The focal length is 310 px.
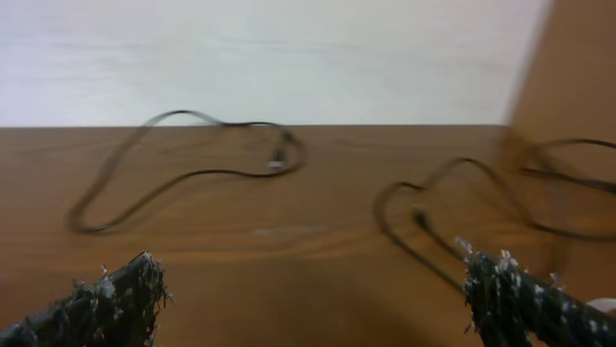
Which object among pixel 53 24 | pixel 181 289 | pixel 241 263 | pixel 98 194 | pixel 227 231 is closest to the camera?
pixel 181 289

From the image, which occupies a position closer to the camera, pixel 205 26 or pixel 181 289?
pixel 181 289

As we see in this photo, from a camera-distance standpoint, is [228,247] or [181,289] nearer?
[181,289]

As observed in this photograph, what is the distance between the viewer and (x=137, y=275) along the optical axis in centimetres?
8.7

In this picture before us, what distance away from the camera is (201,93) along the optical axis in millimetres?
569

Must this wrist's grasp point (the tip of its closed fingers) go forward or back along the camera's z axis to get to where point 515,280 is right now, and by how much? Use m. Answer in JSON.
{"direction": "back", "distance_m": 0.022}

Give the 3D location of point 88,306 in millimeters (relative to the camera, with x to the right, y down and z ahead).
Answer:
(-49, 30, 70)

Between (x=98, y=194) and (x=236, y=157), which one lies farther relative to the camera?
(x=236, y=157)

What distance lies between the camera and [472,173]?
499mm

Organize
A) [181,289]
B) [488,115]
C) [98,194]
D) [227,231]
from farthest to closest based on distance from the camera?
[488,115], [98,194], [227,231], [181,289]

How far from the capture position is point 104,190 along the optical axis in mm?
410

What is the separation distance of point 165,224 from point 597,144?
659 millimetres

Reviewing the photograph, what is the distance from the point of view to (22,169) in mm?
441

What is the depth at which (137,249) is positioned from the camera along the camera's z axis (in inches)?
12.83

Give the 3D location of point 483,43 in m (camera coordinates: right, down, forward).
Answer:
(0.341, -0.244, 0.591)

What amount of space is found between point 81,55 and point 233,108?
25.8cm

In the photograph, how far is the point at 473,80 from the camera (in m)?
0.627

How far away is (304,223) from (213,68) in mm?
340

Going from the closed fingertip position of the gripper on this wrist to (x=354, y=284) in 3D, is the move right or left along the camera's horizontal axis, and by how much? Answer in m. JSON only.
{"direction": "right", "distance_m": 0.048}

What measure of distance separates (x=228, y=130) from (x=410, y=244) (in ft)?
1.266

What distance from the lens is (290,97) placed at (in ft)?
1.954

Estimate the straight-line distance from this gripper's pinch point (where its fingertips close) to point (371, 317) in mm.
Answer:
210

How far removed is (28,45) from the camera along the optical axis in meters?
0.496

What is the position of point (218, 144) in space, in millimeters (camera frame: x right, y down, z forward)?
(-150, -48, 538)

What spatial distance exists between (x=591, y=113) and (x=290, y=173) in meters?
0.503

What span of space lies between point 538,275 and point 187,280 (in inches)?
14.10

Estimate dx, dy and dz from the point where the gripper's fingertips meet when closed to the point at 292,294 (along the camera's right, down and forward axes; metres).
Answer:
(-0.012, 0.079, 0.195)
